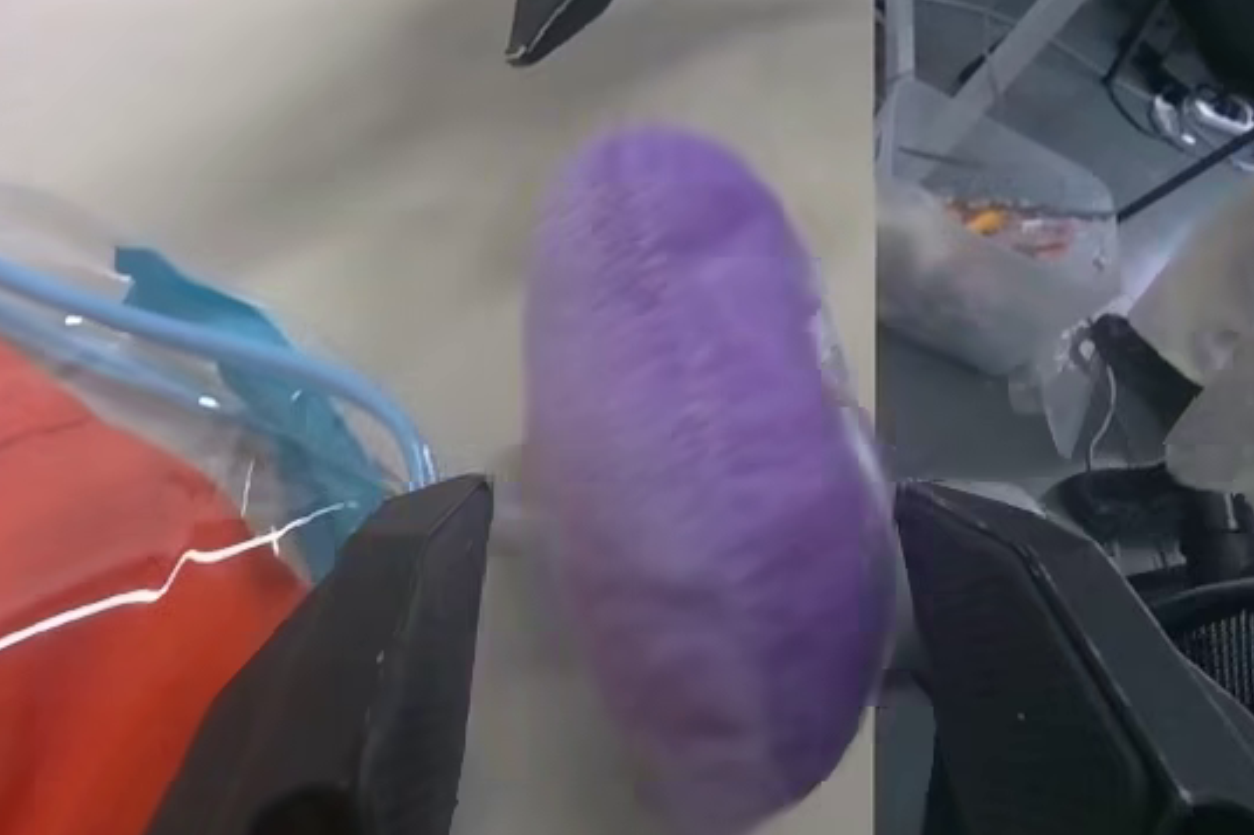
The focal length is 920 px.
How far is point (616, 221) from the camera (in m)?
0.11
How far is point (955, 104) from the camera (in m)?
1.15
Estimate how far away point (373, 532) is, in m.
0.08
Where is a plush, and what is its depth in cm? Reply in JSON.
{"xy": [707, 564], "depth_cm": 9.4}
